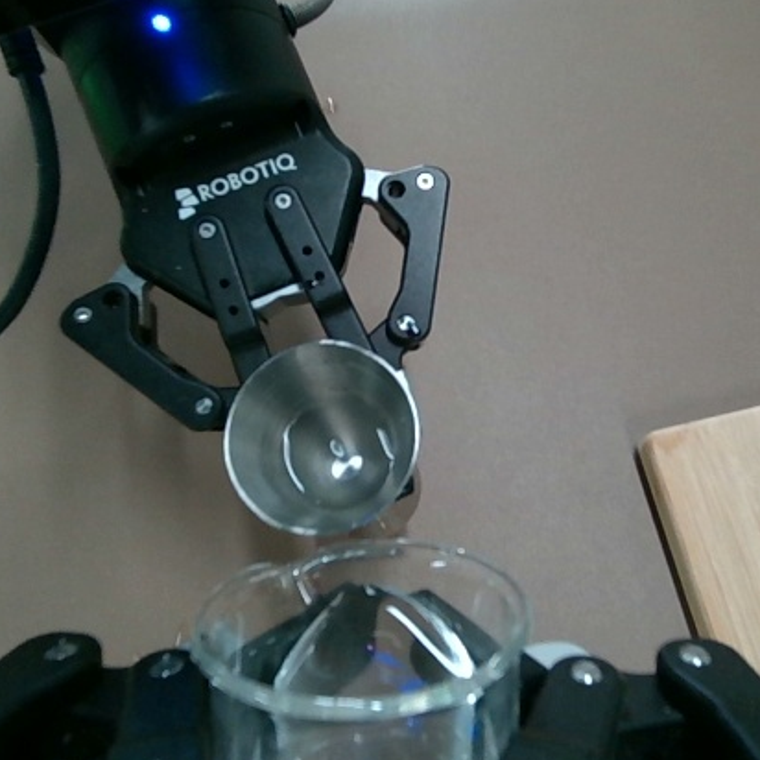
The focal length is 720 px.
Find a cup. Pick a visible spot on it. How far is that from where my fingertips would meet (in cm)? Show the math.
Where the fingertips would meet: at (395, 606), depth: about 16.4 cm
Cup: at (360, 661), depth: about 13.2 cm
Ahead = object depth - fingertip depth = 13.2 - 16.4 = -3.2 cm
Right of the fingertips: about -0.4 cm
Down from the fingertips: about -0.1 cm
Total distance = sqrt(ahead^2 + right^2 + down^2) = sqrt((-3.2)^2 + (-0.4)^2 + (-0.1)^2) = 3.2 cm
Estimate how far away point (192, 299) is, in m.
0.198
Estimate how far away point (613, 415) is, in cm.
34.1
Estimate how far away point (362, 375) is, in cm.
18.3
